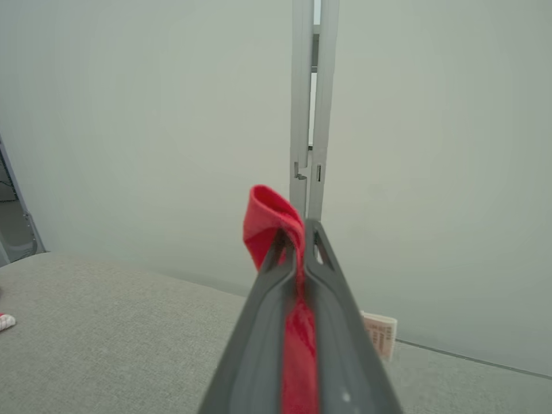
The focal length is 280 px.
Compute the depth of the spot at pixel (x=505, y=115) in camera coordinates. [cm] 39.3 cm
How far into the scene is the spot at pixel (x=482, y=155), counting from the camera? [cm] 42.4 cm
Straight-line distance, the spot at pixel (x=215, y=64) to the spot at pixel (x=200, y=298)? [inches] 16.5 in
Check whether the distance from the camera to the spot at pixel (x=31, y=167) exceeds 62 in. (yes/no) no
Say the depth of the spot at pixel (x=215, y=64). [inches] 21.1 in
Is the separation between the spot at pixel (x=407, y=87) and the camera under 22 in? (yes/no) yes
